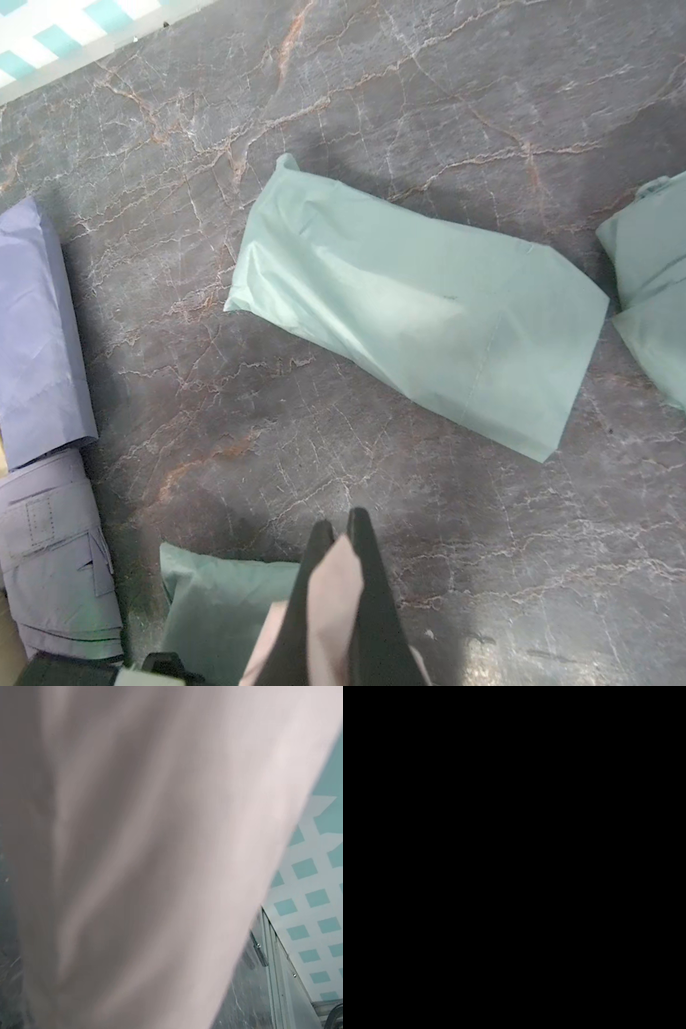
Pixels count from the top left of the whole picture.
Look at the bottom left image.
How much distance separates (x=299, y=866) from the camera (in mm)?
534

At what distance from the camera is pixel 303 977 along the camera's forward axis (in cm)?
66.1

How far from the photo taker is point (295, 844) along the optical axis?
516mm

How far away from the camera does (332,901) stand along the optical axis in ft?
1.833

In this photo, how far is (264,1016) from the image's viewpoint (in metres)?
0.376

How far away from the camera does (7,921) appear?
12.1cm

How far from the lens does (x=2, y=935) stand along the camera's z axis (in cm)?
11.7

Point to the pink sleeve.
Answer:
(138,848)

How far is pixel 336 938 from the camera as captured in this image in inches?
23.52
